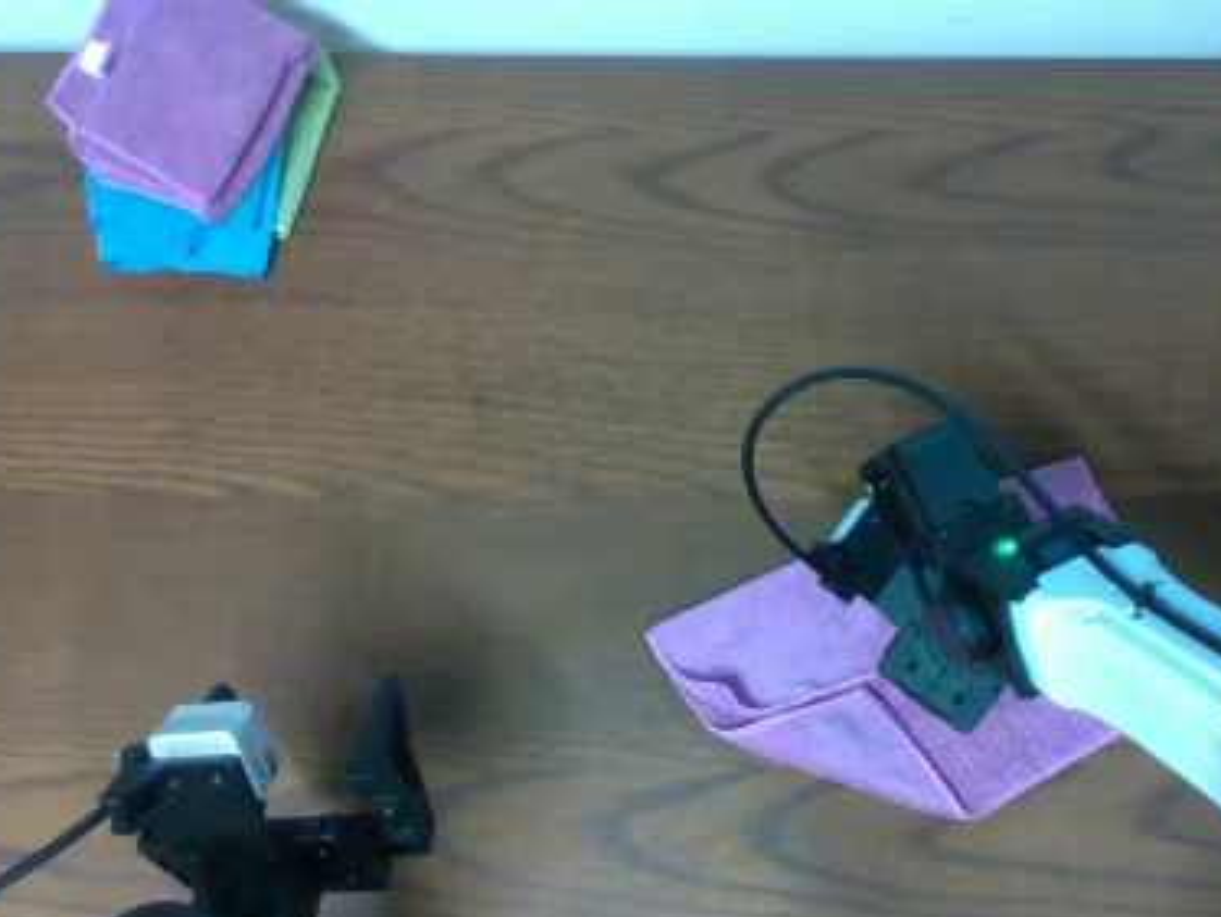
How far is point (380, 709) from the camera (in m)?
0.722
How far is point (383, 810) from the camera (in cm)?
69.7
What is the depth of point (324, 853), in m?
0.688
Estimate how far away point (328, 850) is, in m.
0.685
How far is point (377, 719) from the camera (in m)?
0.716
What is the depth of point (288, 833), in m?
0.676
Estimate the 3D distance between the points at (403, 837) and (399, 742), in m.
0.049
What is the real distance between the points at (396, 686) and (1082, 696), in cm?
34.0
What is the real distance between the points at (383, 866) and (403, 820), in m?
0.031
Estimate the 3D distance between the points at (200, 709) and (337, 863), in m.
0.116
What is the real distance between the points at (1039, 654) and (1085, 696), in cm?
2.6
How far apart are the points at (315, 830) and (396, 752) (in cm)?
7.5
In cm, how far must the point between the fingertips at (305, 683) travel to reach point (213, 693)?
4.6
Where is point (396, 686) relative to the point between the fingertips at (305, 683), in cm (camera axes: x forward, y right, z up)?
-1.1, 4.9, -0.1
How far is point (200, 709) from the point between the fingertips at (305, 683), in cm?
5.2
